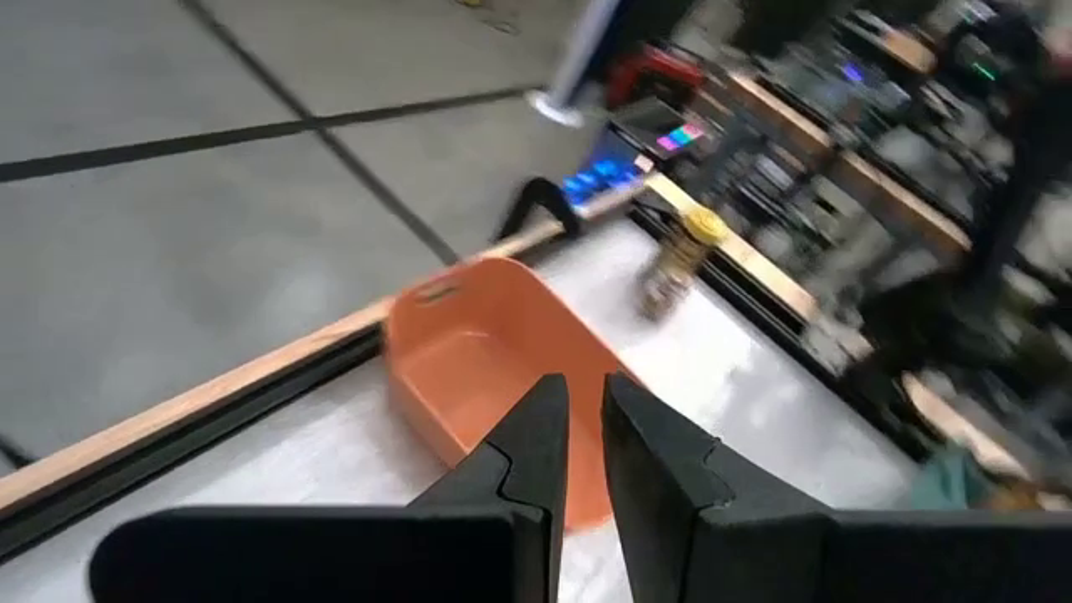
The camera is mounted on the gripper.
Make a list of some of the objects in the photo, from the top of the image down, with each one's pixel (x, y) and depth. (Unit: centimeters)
1. jar with yellow lid: [669, 277]; 59.1 cm
2. orange plastic bin: [466, 344]; 47.3 cm

